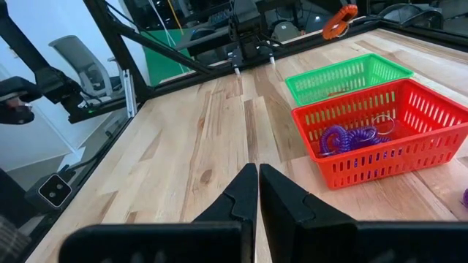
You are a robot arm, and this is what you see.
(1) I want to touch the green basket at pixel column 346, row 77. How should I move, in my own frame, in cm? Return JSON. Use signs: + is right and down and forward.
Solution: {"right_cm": 17.7, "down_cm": -0.3, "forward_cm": 31.2}
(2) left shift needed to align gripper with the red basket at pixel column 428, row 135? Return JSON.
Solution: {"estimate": false}
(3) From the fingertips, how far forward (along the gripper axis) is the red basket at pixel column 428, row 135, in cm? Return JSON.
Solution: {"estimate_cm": 10.9}
